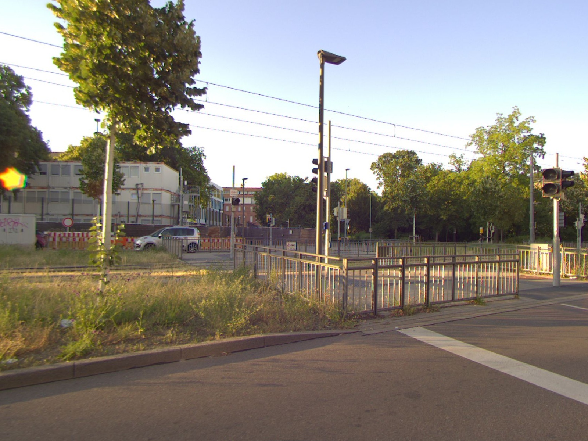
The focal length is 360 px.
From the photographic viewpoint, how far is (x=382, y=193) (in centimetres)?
6029

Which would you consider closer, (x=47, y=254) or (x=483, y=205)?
(x=47, y=254)

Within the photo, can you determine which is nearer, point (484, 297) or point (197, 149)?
point (484, 297)

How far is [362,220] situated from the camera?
7567 centimetres

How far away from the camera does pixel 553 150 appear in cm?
988

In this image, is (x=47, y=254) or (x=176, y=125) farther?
(x=47, y=254)

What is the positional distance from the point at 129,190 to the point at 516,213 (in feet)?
171

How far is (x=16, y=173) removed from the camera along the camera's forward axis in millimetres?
33587

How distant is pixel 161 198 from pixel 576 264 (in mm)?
36929

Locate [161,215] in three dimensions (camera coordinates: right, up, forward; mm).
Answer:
(-14568, 520, 39706)

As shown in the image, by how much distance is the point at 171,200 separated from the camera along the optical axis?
42.4m

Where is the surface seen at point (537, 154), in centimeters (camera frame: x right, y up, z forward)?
(3893, 1008, 5790)

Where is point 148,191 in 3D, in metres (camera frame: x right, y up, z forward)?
(-15.90, 3.05, 39.56)

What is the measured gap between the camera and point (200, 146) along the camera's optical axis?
216 feet

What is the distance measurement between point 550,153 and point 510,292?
14.6 ft

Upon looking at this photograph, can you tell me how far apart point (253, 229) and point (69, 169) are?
68.4 feet

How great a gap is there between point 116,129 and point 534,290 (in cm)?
960

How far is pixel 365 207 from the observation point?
75510 mm

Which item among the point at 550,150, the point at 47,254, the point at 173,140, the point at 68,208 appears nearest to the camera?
the point at 173,140

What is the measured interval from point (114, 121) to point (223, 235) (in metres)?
32.5

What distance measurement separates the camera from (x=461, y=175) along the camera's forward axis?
6442cm

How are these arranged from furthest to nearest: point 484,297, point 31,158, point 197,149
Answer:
point 197,149 → point 31,158 → point 484,297

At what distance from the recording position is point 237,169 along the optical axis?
18.2m
